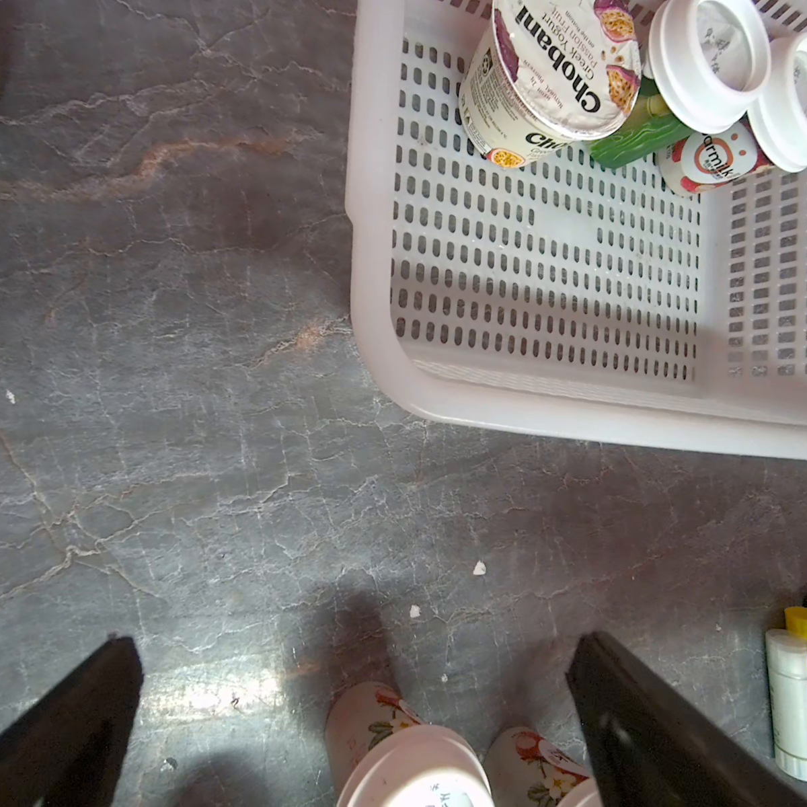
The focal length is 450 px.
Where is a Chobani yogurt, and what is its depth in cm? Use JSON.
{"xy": [552, 82], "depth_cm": 23.3}
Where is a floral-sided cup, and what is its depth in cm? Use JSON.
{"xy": [534, 775], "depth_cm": 24.9}
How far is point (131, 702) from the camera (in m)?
0.092
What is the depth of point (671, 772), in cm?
6.8
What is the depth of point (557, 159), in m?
0.303
